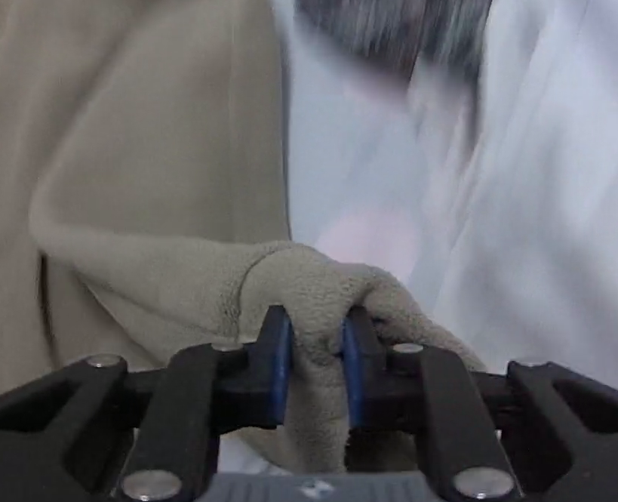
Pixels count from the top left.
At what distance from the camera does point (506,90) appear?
Approximately 33.8 cm.
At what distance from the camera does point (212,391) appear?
Approximately 8.5 cm.
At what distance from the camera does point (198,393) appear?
Approximately 8.2 cm.
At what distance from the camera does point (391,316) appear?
Approximately 13.1 cm.
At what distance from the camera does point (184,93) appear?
Approximately 39.7 cm.
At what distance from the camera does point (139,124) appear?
Approximately 39.4 cm.
